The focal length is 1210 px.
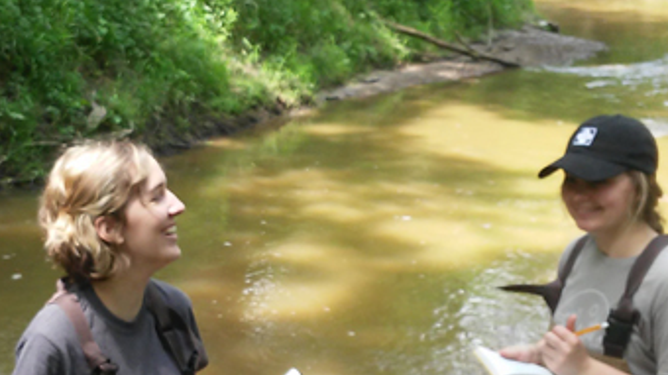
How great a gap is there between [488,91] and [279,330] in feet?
29.8

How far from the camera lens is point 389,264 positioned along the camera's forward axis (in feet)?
26.7

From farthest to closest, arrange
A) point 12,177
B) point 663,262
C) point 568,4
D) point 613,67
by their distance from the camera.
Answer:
1. point 568,4
2. point 613,67
3. point 12,177
4. point 663,262

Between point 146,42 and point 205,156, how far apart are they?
1272 millimetres

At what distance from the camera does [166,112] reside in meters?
11.2

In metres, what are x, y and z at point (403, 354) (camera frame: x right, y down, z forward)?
(0.37, 0.90, 6.53)

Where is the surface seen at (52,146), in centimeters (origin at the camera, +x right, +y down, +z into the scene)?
(-232, -34, 986)

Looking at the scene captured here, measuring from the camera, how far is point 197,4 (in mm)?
12469

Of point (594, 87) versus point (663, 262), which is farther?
point (594, 87)

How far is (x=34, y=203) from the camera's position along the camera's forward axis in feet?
29.8

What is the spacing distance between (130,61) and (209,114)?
3.38 feet

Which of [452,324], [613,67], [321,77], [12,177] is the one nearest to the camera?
[452,324]

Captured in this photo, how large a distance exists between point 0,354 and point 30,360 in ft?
13.9

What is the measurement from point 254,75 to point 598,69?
6.28 meters

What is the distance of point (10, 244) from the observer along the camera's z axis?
318 inches

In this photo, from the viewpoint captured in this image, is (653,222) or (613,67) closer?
(653,222)

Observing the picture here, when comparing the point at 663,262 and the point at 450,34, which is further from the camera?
the point at 450,34

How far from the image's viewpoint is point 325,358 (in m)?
6.42

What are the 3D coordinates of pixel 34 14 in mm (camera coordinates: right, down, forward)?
(-2557, -1475, 10241)

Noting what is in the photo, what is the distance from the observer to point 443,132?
41.5ft

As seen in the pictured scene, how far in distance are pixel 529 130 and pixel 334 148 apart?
2363 mm

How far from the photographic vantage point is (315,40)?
48.1 ft

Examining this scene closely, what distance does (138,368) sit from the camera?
92.3 inches
